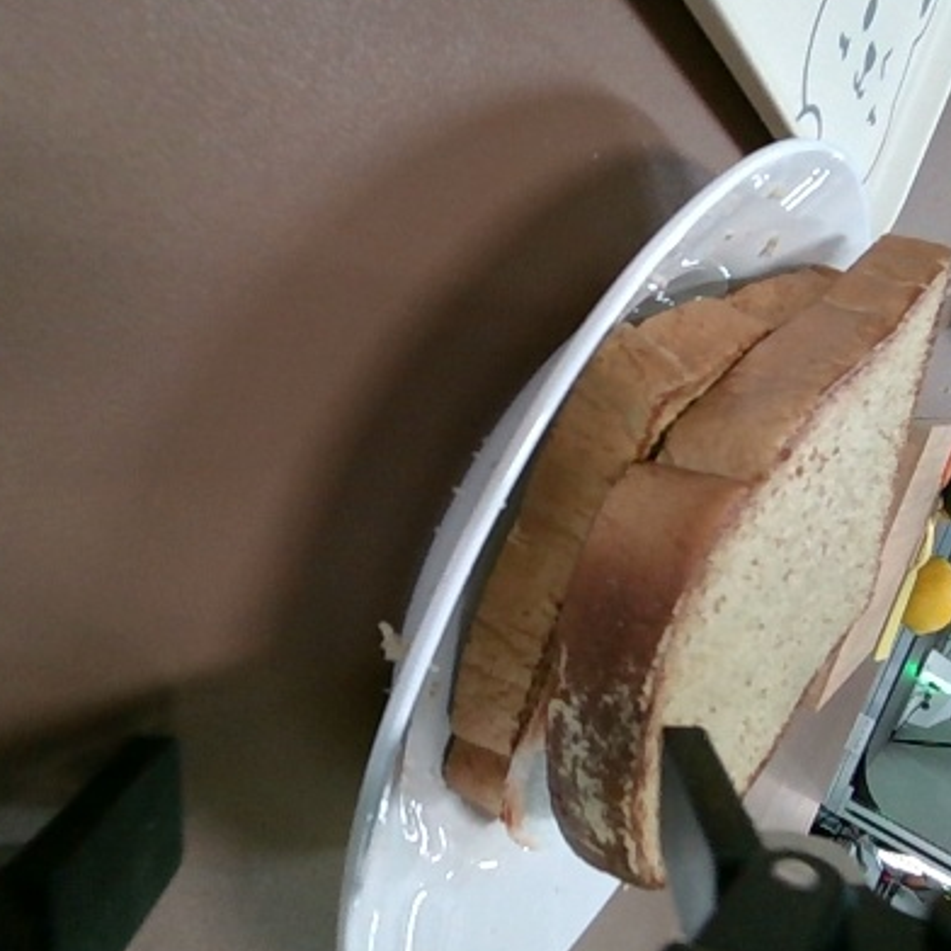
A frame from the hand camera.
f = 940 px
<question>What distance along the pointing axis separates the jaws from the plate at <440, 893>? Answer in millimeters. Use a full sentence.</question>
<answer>Depth-wise, along the approach, the plate at <440, 893> lies in front of the fingers by 48 millimeters.</answer>
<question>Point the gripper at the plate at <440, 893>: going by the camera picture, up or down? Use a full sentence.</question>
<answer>For the jaws to point directly at the plate at <440, 893>, the camera frame direction is down.</answer>
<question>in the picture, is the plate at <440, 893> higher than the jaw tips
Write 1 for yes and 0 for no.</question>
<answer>0.</answer>
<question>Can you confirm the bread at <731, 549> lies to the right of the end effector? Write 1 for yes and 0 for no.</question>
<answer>1</answer>
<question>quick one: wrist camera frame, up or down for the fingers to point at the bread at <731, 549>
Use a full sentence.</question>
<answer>In the wrist camera image, pointing straight at the bread at <731, 549> requires the gripper to move up.</answer>
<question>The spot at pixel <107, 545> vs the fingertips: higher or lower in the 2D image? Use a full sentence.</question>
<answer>The spot at pixel <107, 545> is higher in the 2D image.</answer>
